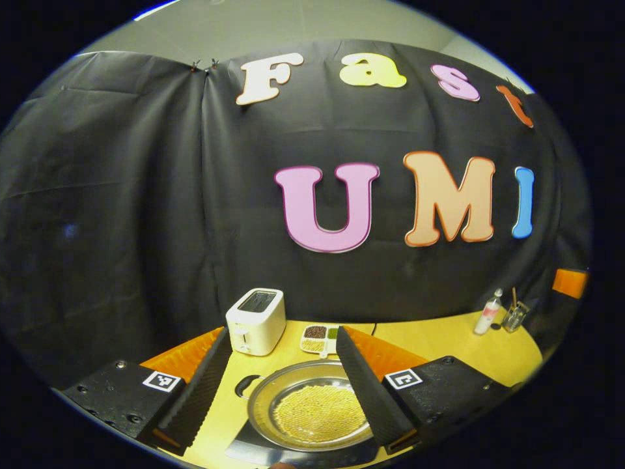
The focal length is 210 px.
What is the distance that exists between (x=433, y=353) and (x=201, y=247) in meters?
0.845

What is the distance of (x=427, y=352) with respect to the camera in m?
0.448

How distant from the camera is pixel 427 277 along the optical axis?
23.25 inches

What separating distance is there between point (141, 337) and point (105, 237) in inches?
13.56

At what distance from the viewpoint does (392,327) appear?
610 mm

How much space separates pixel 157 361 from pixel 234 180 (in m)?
0.638

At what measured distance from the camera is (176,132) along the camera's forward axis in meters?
0.526

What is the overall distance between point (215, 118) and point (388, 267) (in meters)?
0.835

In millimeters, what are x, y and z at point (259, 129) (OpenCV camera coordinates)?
(-159, -386, 578)

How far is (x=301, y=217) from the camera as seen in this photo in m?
0.609

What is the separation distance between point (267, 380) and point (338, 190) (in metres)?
0.556

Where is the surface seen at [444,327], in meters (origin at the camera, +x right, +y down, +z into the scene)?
(0.481, 0.356, 0.551)

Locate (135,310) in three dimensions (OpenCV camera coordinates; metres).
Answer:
(-0.480, 0.241, 0.382)

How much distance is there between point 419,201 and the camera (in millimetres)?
541

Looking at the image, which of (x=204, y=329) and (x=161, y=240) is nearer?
(x=161, y=240)

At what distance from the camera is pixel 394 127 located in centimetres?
51.6

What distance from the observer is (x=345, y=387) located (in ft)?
1.043

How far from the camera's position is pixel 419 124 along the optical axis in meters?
0.502

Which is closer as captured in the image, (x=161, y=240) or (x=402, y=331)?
(x=161, y=240)

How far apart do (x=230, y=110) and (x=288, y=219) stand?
506 mm

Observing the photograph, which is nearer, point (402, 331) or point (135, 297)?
point (135, 297)
